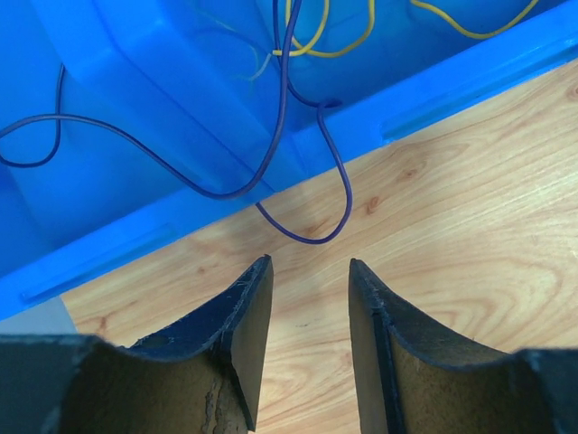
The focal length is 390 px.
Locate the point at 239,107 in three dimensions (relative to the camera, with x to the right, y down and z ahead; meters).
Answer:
(-0.012, -0.026, 0.094)

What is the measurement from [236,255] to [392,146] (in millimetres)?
92

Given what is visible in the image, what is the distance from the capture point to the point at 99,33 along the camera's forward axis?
0.074 meters

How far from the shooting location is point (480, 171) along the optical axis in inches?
6.53

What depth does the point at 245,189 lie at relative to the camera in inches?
4.41

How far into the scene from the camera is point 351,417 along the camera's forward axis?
199 millimetres

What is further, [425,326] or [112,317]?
[112,317]

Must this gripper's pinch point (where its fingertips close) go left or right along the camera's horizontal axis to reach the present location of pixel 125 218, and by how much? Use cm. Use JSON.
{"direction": "left", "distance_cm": 6.7}

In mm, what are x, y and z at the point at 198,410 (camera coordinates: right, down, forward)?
(-13, 28, 57)

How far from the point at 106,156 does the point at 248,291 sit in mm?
136

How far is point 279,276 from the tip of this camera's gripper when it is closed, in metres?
0.048

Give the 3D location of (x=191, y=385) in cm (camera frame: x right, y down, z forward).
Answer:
(-1.2, 2.1, 5.0)

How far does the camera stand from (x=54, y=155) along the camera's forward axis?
208mm

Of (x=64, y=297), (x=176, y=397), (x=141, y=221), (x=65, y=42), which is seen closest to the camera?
(x=176, y=397)

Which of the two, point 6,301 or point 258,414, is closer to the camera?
point 6,301

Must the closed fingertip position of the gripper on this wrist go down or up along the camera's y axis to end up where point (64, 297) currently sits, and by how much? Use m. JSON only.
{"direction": "down", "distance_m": 0.026}

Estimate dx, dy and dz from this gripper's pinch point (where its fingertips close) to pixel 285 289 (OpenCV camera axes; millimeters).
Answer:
(-9, 17, 46)

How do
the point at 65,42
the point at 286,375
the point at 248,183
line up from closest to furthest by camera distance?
the point at 65,42 → the point at 248,183 → the point at 286,375

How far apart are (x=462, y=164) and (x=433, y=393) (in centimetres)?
13.9

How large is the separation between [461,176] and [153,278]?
161 millimetres

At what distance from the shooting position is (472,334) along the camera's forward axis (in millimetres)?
178

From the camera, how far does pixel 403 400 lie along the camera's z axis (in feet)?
0.203

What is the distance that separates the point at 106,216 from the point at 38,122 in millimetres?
59

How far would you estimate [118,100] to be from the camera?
3.29 inches

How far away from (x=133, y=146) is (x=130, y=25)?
0.133 metres

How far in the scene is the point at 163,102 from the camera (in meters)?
0.087

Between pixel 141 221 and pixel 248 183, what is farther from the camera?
pixel 141 221
